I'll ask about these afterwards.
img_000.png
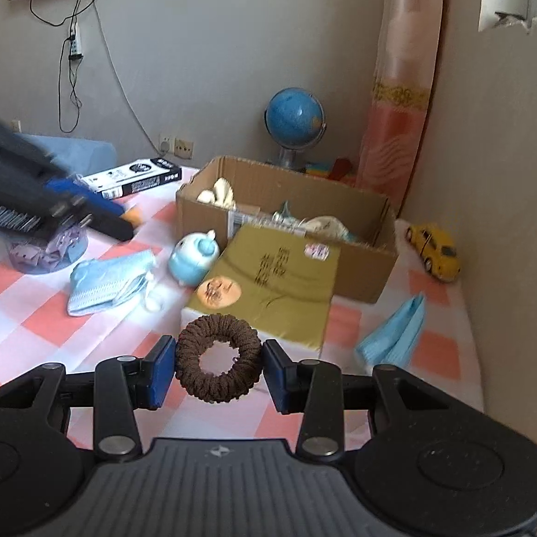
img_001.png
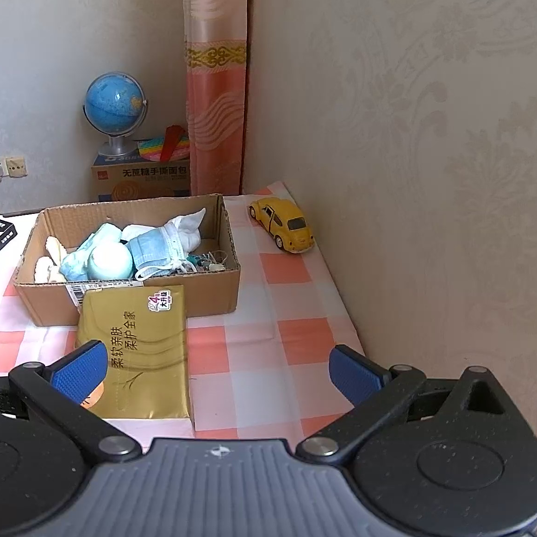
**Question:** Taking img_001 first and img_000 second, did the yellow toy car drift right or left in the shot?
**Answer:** Right

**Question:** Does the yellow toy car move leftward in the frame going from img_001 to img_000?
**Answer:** No

